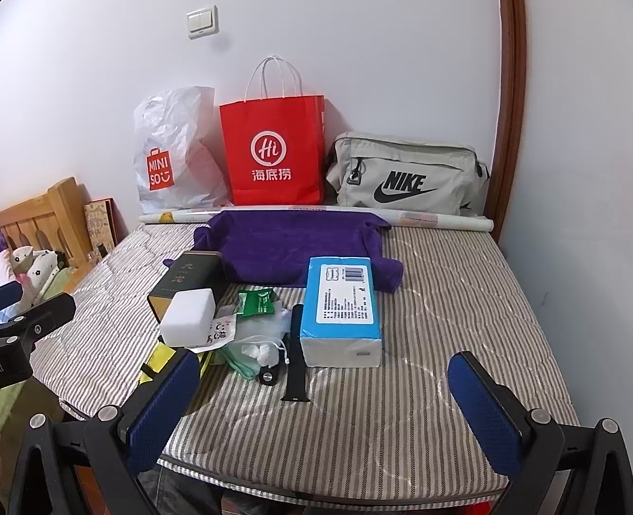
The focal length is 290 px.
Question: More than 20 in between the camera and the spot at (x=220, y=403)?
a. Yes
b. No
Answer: b

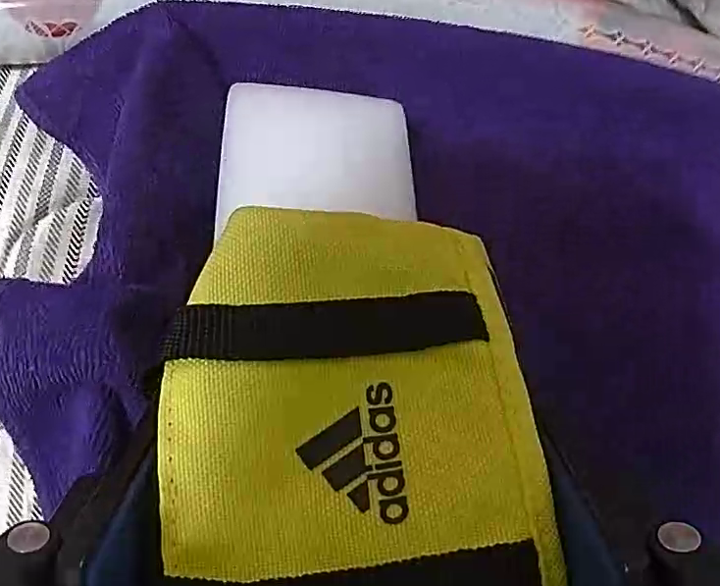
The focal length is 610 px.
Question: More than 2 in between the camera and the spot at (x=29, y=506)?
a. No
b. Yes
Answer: b

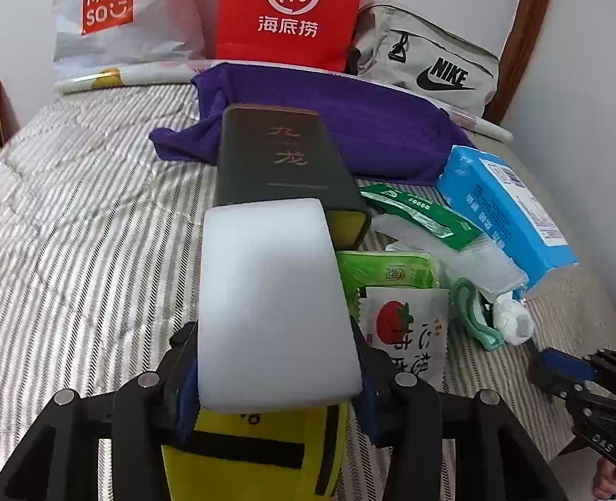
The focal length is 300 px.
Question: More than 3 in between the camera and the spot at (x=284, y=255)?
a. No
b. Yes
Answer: b

